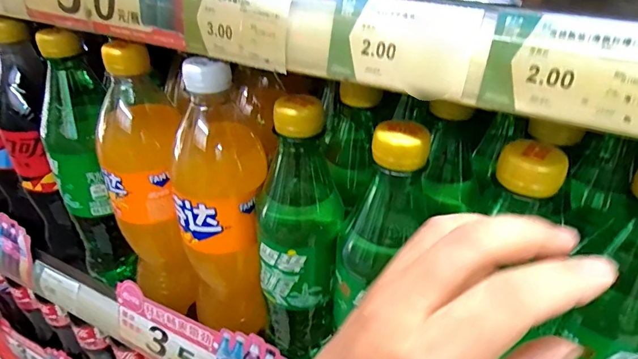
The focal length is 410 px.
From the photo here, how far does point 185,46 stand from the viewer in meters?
0.252

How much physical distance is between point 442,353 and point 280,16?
17.4 centimetres

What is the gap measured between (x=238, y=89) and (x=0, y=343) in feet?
2.246

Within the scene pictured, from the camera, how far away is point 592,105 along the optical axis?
0.168 meters

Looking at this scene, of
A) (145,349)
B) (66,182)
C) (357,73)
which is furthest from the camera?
(145,349)

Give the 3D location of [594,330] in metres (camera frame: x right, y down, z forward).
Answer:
(0.154, 0.085, 0.229)

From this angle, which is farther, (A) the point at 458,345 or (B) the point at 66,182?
(B) the point at 66,182

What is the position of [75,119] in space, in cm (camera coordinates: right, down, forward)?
(-20.2, -5.0, 34.0)

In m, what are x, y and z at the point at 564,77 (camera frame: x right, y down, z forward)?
(0.101, -0.042, 0.170)

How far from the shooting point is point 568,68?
0.552 feet

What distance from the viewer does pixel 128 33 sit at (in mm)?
270

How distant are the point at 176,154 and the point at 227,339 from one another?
6.72 inches

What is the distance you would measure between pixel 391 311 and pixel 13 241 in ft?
1.609

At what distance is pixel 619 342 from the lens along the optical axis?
0.734 feet

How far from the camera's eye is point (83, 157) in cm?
33.3

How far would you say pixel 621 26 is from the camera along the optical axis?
15.5 cm

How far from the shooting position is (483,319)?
131 mm

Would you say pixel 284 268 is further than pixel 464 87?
Yes

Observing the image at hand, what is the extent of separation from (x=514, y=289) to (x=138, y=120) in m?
0.277

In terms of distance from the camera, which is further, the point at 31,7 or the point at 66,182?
the point at 66,182

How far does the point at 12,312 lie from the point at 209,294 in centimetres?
50.0

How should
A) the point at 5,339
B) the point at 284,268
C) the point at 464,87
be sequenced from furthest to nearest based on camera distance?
the point at 5,339, the point at 284,268, the point at 464,87

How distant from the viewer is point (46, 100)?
1.068 ft
